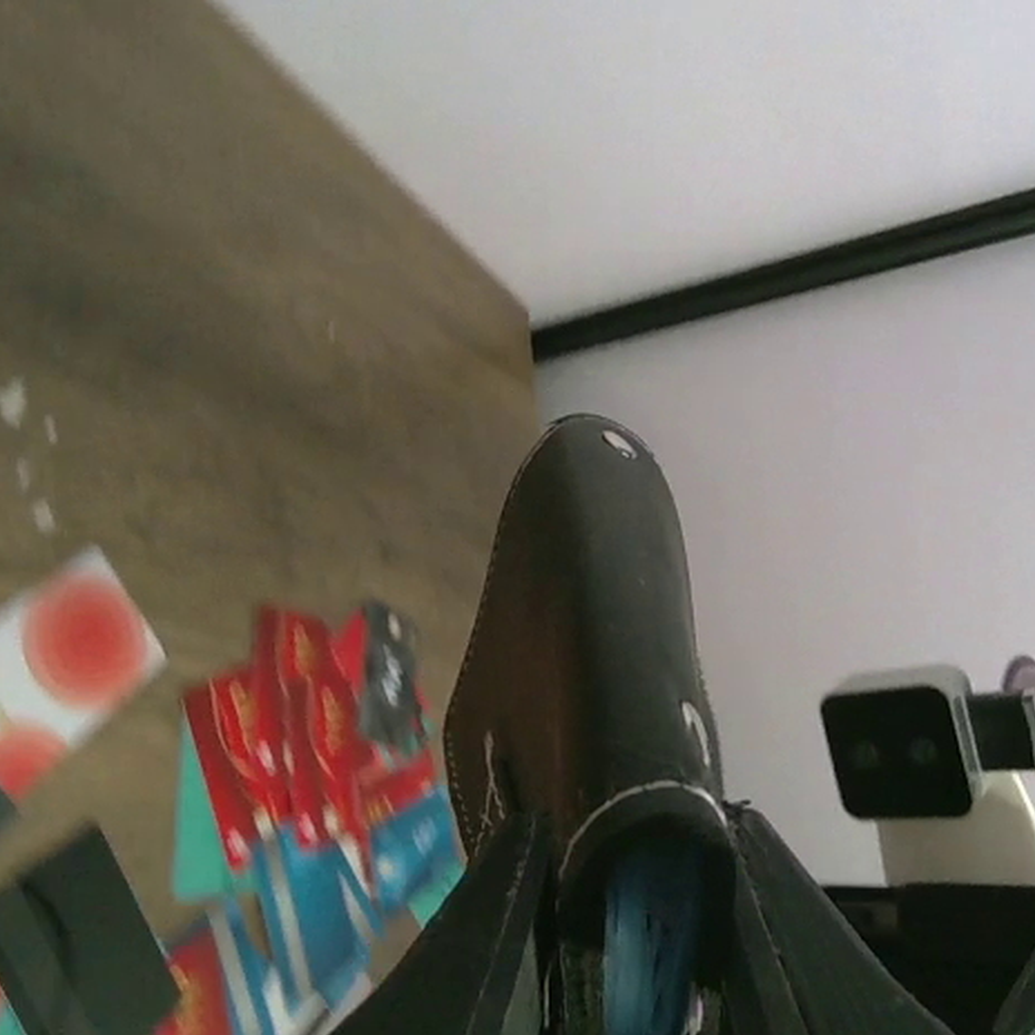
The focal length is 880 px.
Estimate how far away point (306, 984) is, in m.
0.417
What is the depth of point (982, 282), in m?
0.782
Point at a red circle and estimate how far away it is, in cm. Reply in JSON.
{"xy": [88, 647], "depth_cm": 34.2}
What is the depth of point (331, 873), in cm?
44.7
